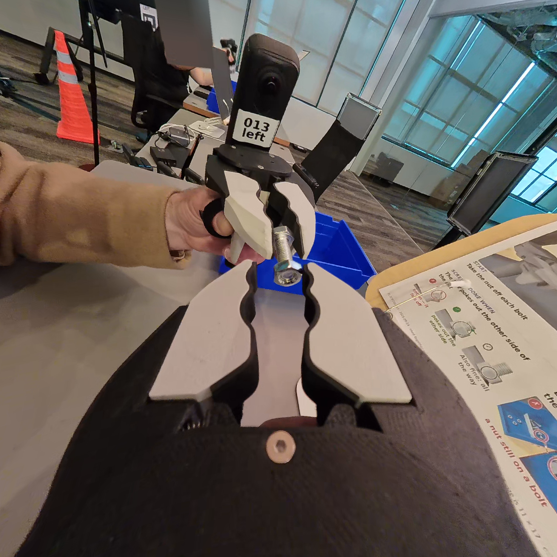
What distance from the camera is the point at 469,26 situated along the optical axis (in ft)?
12.915

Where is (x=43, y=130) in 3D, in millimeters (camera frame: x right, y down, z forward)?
(-2030, -1270, 2099)

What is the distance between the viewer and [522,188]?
186.83 inches

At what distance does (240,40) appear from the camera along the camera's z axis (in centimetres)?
379.4

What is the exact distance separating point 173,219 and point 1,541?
291 mm

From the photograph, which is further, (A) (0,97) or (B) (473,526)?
(A) (0,97)

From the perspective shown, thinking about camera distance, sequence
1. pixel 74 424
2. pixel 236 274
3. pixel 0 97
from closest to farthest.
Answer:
1. pixel 236 274
2. pixel 74 424
3. pixel 0 97

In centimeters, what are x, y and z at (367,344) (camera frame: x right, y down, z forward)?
(2.9, 2.2, 7.8)

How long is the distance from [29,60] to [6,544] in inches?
200.57

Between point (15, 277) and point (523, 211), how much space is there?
695.7cm

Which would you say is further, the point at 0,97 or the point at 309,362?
the point at 0,97

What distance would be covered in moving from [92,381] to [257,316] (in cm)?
23.4

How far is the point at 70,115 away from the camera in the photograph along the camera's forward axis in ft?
6.701

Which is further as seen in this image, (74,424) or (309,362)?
(74,424)

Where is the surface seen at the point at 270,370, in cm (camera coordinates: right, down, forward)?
(-1.2, 13.9, 35.8)

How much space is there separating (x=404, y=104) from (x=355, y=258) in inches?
221.40

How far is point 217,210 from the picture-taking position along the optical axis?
195 millimetres

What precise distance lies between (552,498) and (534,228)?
0.243 metres

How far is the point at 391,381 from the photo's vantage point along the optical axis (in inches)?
2.64

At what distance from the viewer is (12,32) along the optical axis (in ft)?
10.894

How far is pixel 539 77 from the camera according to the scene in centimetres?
444.9

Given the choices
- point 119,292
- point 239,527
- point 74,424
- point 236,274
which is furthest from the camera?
point 119,292

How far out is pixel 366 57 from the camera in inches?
164.52
